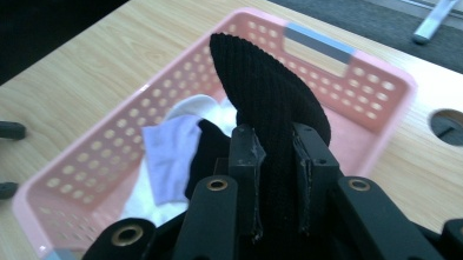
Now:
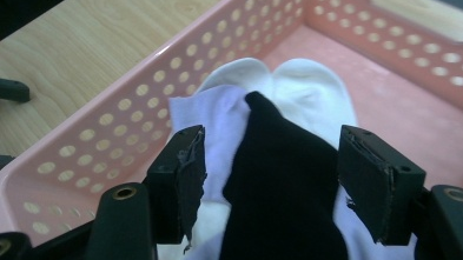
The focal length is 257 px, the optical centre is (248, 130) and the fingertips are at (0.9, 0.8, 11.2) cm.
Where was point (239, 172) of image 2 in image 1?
[195, 176]
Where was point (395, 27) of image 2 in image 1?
[301, 67]
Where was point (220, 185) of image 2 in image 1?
[182, 188]
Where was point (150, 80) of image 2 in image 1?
[127, 115]
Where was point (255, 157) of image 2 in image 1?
[205, 165]
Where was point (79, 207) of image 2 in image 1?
[75, 213]
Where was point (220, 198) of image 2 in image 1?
[183, 198]
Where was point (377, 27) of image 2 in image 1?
[291, 68]
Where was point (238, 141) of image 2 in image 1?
[193, 155]
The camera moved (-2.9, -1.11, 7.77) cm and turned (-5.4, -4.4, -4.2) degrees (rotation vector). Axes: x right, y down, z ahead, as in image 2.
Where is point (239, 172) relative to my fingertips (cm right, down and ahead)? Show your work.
Same point in image 1: (195, 176)
Lens distortion: small
Corrected for the turn = (195, 176) rotated by (5.4, 4.4, 4.2) degrees = (214, 148)
Shift in x = 214 - 239 = -25 px
Pixels from centre = 214 - 248 = -34 px
Depth = (focal length * move right - pixels from centre * move ahead) / shift = (257 * (-2.9) - (-34) * 7.77) / (-25) = (-745.3 - (-264.18)) / (-25) = -481.12 / (-25) = 19.2 cm
Right of the camera = (x - centre x) * depth / focal length = (239 - 248) * 19.2 / 257 = -0.7 cm
Down from the camera = (y - centre y) * depth / focal length = (172 - 130) * 19.2 / 257 = 3.1 cm
From the fingertips = (right, down, depth) - fingertips = (-0.7, 3.1, 19.2) - (0.9, 0.8, 11.2) = (-1.6, 2.3, 8.0) cm
Between the fingers? no
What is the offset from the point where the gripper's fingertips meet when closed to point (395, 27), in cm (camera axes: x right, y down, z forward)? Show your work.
Same point in image 1: (301, 67)
Lens distortion: small
Corrected for the turn = (301, 67) rotated by (5.4, 4.4, 4.2) degrees = (329, 44)
Shift in x = 329 - 395 = -66 px
Pixels from centre = 329 - 248 = 81 px
Depth = (focal length * move right - pixels from centre * move ahead) / shift = (257 * (-2.9) - 81 * 7.77) / (-66) = (-745.3 - 629.37) / (-66) = -1374.67 / (-66) = 20.8 cm
Right of the camera = (x - centre x) * depth / focal length = (395 - 248) * 20.8 / 257 = 11.9 cm
Down from the camera = (y - centre y) * depth / focal length = (27 - 130) * 20.8 / 257 = -8.3 cm
From the fingertips = (right, down, depth) - fingertips = (11.9, -8.3, 20.8) - (0.9, 0.8, 11.2) = (11.0, -9.1, 9.6) cm
Between the fingers? no
